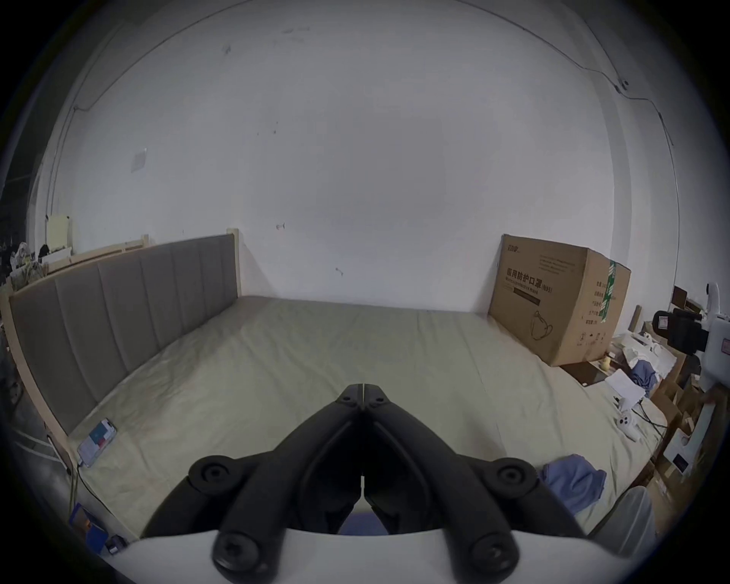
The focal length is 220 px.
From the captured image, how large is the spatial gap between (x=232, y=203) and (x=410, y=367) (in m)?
1.210

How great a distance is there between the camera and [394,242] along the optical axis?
1.101m

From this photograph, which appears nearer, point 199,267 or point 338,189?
point 199,267

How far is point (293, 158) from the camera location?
3.132 ft

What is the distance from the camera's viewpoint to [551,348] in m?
0.661

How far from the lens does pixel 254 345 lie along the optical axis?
66.6 cm

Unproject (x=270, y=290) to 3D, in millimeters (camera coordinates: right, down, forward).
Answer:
(-543, -15, 1161)

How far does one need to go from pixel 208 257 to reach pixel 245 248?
0.312 m

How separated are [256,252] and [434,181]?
3.419ft

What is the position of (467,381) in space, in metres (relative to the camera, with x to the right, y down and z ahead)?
(0.311, 0.271, 0.580)

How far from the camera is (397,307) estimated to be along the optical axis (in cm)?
121.1

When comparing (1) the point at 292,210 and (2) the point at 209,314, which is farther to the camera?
(1) the point at 292,210

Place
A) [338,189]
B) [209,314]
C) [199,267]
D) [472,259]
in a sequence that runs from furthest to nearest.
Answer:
[472,259] → [338,189] → [209,314] → [199,267]

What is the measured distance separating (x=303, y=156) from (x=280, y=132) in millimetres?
214

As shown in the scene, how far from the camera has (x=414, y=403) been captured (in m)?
0.491

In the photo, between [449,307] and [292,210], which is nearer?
[292,210]

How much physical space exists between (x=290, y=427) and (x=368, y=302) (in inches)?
34.00

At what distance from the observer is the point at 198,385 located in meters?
0.431

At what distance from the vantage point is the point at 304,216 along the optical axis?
105.1cm

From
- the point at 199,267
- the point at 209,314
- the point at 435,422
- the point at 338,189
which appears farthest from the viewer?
the point at 338,189

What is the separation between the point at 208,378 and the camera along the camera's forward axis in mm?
468

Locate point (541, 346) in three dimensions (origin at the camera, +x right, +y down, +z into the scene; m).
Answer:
(0.771, 0.233, 0.725)

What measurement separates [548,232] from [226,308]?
6.549 feet
